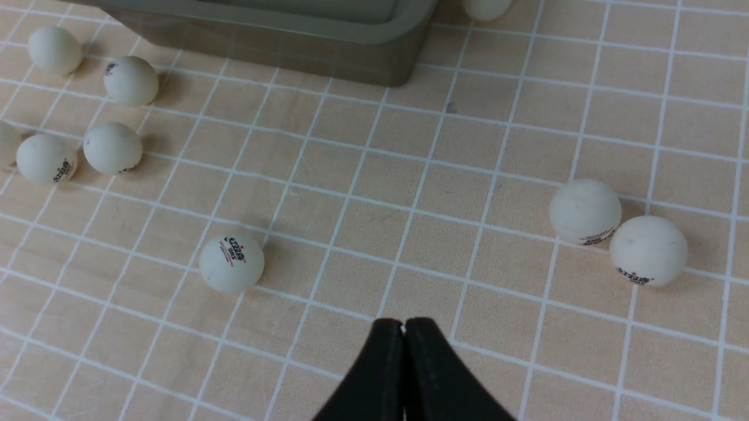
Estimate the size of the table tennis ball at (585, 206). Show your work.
Physical size ≈ 3.8 cm
Endpoints: (585, 179), (585, 244)
Size in the image = 244 - 179 = 65 px
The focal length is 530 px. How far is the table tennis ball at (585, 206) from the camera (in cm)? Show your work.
Distance = focal length × physical size / size in the image = 530 × 3.8 / 65 = 31.0 cm
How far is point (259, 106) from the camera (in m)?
0.419
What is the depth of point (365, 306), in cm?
34.0
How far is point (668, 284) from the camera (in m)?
0.312
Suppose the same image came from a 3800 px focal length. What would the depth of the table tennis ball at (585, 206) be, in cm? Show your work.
Distance = focal length × physical size / size in the image = 3800 × 3.8 / 65 = 222.2 cm
